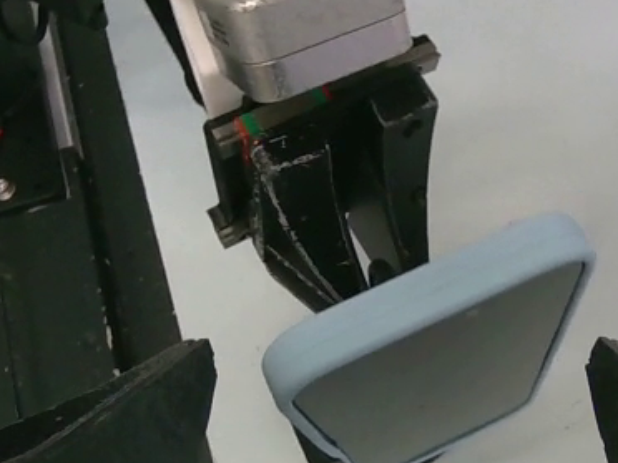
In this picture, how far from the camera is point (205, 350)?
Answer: The range from the camera to point (205, 350) is 14.6 cm.
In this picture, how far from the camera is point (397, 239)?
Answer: The range from the camera to point (397, 239) is 23.7 cm.
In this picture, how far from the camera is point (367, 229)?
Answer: The range from the camera to point (367, 229) is 25.5 cm.
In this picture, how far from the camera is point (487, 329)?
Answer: The range from the camera to point (487, 329) is 14.1 cm.
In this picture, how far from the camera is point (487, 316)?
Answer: The range from the camera to point (487, 316) is 13.4 cm.
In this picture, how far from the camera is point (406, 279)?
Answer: The range from the camera to point (406, 279) is 12.8 cm.
